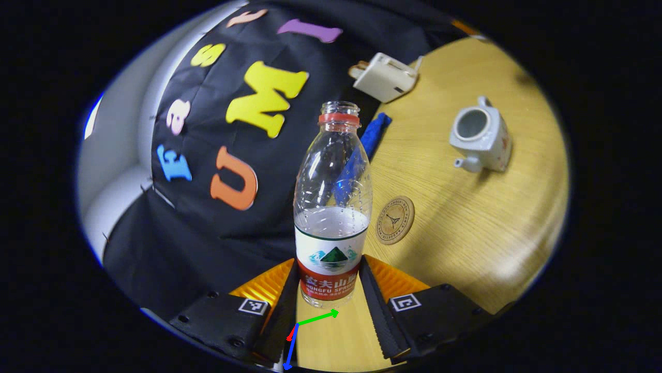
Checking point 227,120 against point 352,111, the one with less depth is point 352,111.
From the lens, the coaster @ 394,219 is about 24.1 cm away.
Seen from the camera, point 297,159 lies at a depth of 62.6 cm.
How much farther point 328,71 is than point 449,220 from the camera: 34.7 cm.
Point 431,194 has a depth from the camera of 19.1 cm.
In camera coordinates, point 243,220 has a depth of 68.5 cm.
